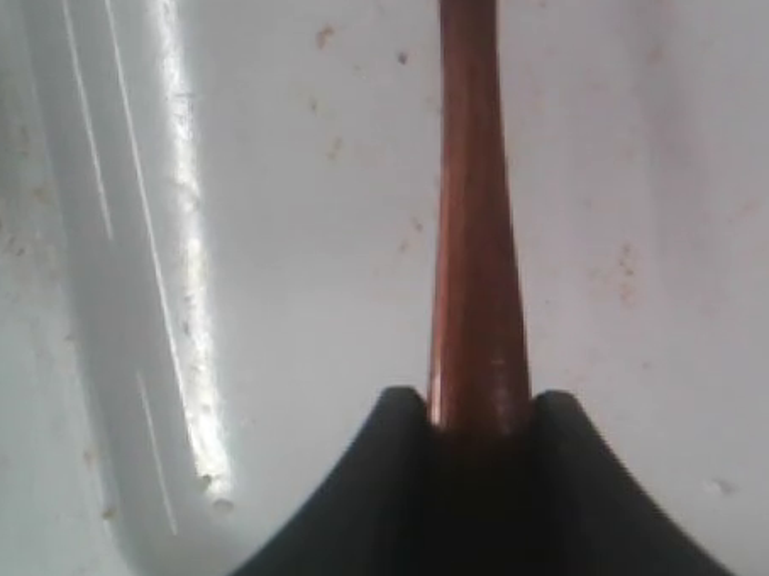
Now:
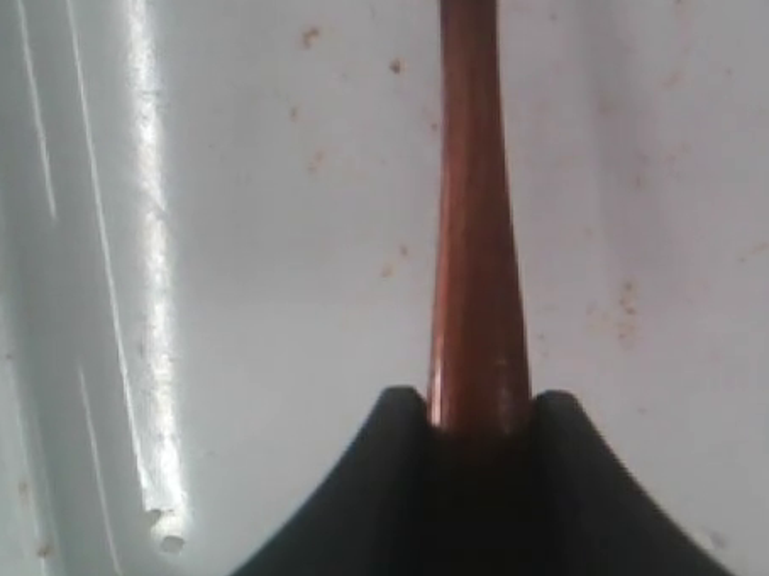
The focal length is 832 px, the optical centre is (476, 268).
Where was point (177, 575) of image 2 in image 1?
[226, 534]
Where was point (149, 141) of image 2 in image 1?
[185, 138]
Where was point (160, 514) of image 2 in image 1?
[210, 479]
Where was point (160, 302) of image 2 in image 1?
[201, 284]
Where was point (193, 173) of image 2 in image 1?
[226, 165]
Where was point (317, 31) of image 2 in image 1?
[331, 29]
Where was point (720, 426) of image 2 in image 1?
[719, 376]
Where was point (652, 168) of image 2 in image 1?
[643, 139]
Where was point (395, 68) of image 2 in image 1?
[402, 60]
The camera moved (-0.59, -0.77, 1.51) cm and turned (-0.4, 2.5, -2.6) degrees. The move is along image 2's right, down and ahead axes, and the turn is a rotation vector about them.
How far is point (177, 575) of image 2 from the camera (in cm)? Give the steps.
Same point in image 1: (226, 534)
Lens distortion: small
Corrected for the turn = (226, 534) rotated by (0.4, -2.5, 2.6) degrees = (175, 519)
Shift in y = 519 − 575 = -56 px
Pixels from centre = 519 − 268 = 251 px
Depth = (focal length × move down − pixels from centre × move ahead) / shift = (832 × (-0.77) − 251 × 1.51) / (-56) = (-640.64 − 379.01) / (-56) = -1019.65 / (-56) = 18.2 cm
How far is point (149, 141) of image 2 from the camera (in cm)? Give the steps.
Same point in image 1: (185, 138)
Lens distortion: small
Corrected for the turn = (185, 138) rotated by (0.4, -2.5, 2.6) degrees = (150, 116)
Shift in y = 116 − 141 = -25 px
Pixels from centre = 116 − 268 = -152 px
Depth = (focal length × move down − pixels from centre × move ahead) / shift = (832 × (-0.77) − (-152) × 1.51) / (-25) = (-640.64 − (-229.52)) / (-25) = -411.12 / (-25) = 16.4 cm
